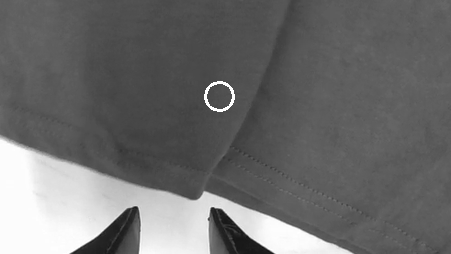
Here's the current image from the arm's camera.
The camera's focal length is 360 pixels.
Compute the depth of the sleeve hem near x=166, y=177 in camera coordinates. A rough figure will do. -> Around 17cm
